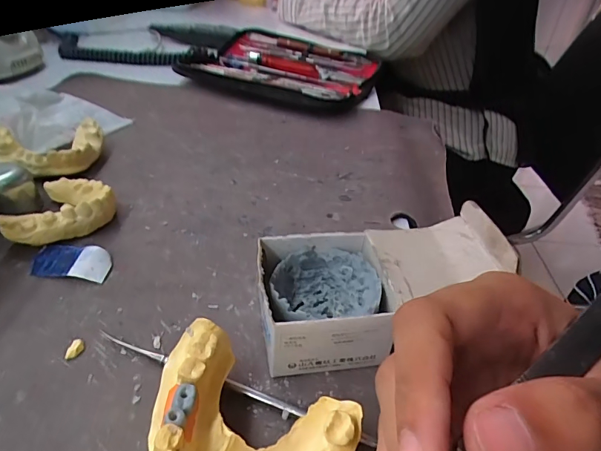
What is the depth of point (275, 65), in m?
0.477
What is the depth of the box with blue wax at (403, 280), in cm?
19.2
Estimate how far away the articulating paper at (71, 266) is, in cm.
22.2
